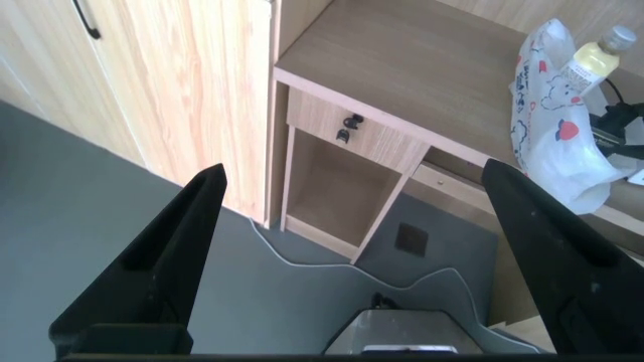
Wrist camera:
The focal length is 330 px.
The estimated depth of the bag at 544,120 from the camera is 47.7 cm.
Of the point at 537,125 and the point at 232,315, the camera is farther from the point at 232,315.
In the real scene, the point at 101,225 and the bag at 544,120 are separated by 126.0 cm, point to point.
